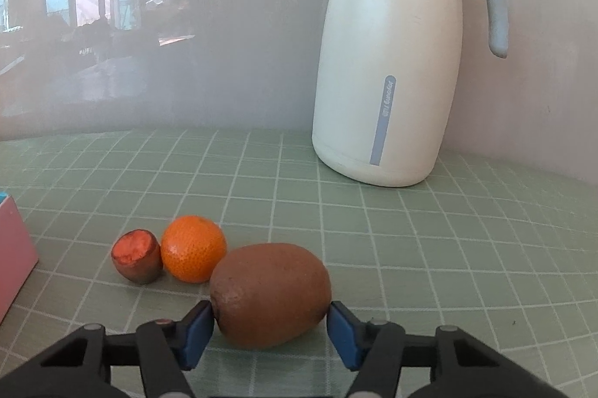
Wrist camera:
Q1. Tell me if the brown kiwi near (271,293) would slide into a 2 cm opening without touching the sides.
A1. no

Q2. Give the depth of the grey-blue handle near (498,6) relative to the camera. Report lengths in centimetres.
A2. 17.1

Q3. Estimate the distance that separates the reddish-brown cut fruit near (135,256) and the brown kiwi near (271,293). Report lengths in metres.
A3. 0.085

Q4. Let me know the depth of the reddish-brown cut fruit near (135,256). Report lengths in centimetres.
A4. 17.1

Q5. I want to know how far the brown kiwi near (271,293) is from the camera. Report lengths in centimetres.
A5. 13.7

